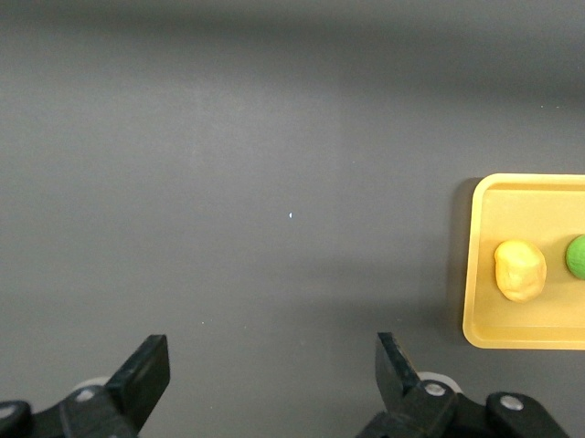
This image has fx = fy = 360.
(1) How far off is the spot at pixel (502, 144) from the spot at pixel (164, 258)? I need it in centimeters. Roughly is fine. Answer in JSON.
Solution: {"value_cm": 55}
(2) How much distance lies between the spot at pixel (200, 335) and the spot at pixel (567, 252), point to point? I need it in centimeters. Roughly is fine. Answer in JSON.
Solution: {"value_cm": 58}
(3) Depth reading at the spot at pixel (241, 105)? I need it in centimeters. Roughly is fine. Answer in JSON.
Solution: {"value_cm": 53}
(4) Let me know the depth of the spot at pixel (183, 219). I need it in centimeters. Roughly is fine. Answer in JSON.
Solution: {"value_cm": 55}
